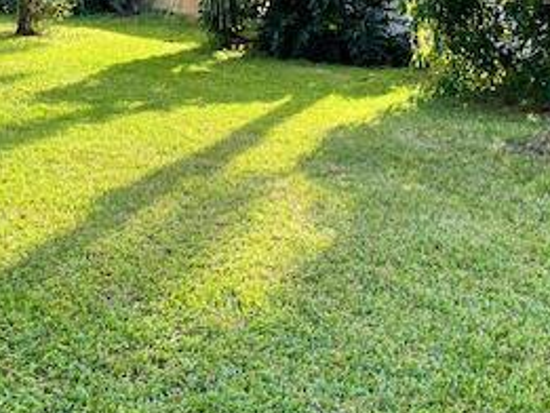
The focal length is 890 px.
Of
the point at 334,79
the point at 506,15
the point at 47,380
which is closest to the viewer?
the point at 47,380

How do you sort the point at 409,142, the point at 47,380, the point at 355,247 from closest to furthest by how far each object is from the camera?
the point at 47,380, the point at 355,247, the point at 409,142

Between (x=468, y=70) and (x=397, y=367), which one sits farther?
(x=468, y=70)

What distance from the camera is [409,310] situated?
3625 millimetres

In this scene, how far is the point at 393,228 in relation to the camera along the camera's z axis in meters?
4.60

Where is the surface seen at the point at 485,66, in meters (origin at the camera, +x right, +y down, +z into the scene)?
(1.93, -1.31, 8.41)

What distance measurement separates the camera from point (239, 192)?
5.10m

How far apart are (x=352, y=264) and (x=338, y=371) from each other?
1.03 metres

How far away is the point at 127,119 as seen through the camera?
7.01m

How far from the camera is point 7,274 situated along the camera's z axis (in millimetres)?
3704

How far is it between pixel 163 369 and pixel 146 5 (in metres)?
14.7

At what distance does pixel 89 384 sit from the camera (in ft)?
9.54

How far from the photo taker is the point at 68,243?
413 centimetres

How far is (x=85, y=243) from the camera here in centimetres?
414

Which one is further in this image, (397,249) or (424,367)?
(397,249)

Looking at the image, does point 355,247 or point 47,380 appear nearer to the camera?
point 47,380

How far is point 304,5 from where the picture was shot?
1098 centimetres

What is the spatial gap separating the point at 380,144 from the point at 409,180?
39.5 inches

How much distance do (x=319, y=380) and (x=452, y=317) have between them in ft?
2.57

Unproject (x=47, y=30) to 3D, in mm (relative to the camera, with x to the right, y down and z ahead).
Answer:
(-3367, -2602, 12771)

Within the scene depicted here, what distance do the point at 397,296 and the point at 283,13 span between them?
7.89 meters

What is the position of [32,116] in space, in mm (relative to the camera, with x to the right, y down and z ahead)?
(-1915, -705, 6856)

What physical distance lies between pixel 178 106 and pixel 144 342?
4.66 m
